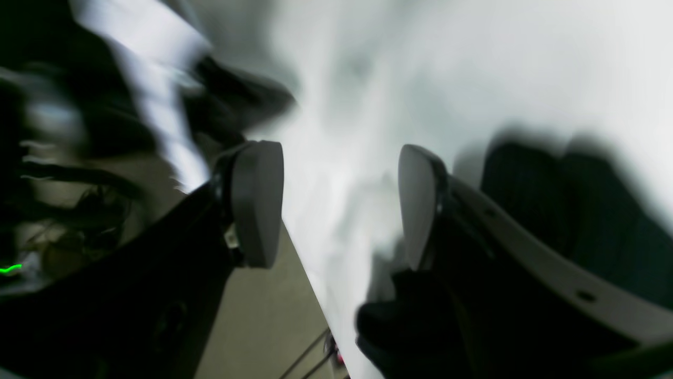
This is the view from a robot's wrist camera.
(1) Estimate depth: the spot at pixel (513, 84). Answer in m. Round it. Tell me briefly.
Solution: In this image, the depth of the spot at pixel (513, 84) is roughly 0.20 m.
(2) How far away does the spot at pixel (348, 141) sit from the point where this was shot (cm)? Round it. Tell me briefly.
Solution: In this image, the depth of the spot at pixel (348, 141) is roughly 26 cm.
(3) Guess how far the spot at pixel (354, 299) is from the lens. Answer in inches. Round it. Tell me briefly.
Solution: In camera coordinates, the spot at pixel (354, 299) has a depth of 10 in.
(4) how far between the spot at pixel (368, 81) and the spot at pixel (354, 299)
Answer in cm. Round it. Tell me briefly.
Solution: Straight-line distance, the spot at pixel (368, 81) to the spot at pixel (354, 299): 19 cm.
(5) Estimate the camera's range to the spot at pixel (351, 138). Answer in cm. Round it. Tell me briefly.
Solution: The estimated depth of the spot at pixel (351, 138) from the camera is 26 cm.
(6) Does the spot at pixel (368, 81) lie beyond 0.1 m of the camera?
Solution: yes
